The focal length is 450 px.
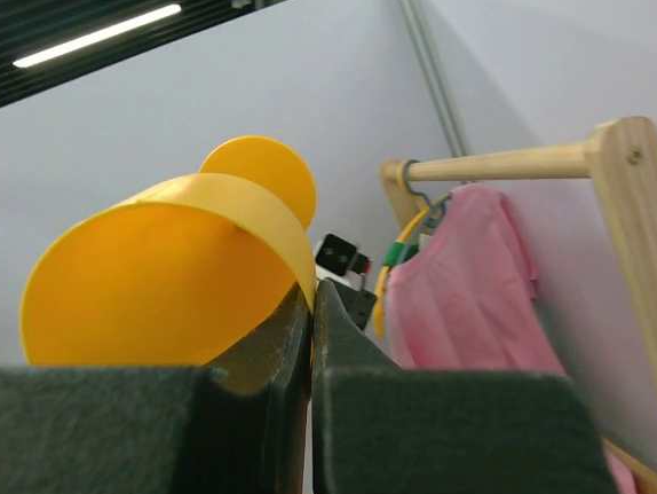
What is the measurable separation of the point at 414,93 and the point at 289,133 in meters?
0.265

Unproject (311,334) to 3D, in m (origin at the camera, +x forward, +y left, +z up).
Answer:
(0.110, 0.004, -0.021)

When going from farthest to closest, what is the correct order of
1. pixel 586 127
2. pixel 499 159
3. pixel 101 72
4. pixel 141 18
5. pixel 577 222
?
pixel 141 18 → pixel 101 72 → pixel 577 222 → pixel 586 127 → pixel 499 159

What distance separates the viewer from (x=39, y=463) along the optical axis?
0.098 ft

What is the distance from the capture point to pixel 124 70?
79.0 cm

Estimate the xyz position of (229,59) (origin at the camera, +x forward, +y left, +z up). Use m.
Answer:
(0.814, 0.183, 0.348)

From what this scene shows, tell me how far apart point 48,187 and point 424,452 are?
93.3 cm

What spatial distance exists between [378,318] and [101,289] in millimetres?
525

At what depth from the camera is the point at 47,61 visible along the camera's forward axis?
2986mm

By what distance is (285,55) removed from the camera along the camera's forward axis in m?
0.829

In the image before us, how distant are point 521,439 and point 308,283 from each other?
3.93 inches

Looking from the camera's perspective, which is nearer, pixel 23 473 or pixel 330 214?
pixel 23 473

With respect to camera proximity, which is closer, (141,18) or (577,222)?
(577,222)

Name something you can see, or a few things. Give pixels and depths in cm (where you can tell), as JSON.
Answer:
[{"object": "wooden rail", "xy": [509, 165], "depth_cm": 40.8}, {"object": "orange wine glass", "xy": [166, 271]}]

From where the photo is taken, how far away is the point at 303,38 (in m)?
0.829

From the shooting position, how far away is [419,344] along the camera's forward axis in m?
0.644

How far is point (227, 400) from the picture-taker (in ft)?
0.139

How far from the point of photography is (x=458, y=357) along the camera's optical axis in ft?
2.369
